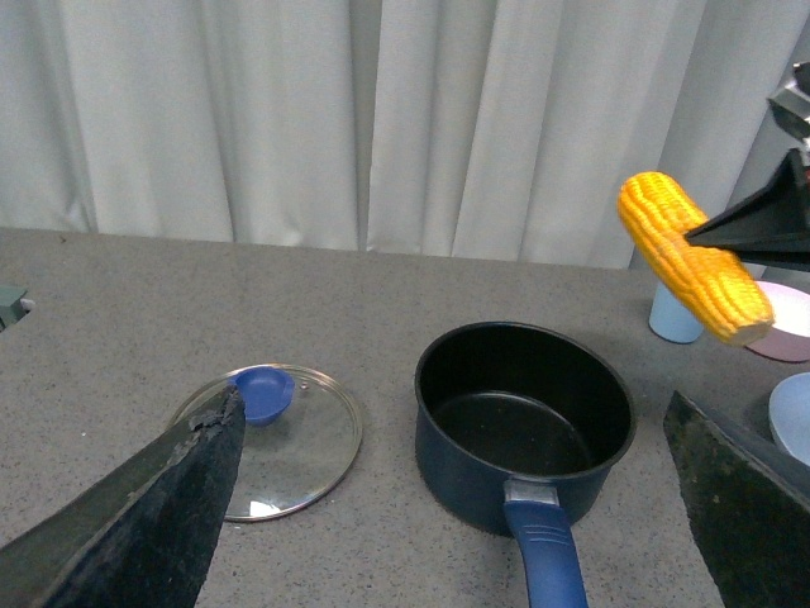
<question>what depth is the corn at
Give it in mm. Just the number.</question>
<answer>317</answer>
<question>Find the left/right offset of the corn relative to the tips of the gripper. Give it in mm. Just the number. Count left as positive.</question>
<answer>-181</answer>
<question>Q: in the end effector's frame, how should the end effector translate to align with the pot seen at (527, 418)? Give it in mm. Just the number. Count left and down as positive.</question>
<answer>(-104, 252)</answer>
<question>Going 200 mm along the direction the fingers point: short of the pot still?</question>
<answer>yep</answer>
